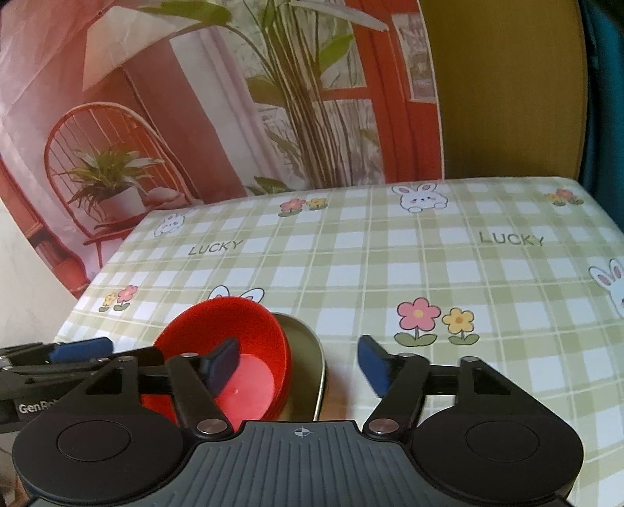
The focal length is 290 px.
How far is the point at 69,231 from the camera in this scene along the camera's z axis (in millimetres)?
691

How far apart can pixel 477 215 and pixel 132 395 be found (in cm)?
41.0

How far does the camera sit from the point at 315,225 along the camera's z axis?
0.410 meters

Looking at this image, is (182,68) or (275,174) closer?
(182,68)

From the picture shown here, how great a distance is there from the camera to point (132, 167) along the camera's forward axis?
0.552 m

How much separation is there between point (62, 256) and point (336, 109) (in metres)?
0.951

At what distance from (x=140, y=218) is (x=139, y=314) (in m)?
0.420

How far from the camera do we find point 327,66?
36.8 cm

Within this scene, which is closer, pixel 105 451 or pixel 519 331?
pixel 105 451

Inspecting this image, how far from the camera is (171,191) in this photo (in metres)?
0.618

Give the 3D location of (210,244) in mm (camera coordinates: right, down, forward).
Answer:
(-141, -44, 449)

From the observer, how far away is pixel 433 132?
40.3 cm

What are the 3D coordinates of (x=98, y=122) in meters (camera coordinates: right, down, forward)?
(-0.426, -0.318, 0.451)

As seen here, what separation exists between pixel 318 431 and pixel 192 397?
0.111ft

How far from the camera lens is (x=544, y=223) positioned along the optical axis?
0.946 feet

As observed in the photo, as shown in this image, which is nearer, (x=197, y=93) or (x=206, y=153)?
(x=197, y=93)

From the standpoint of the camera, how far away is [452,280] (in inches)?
10.90
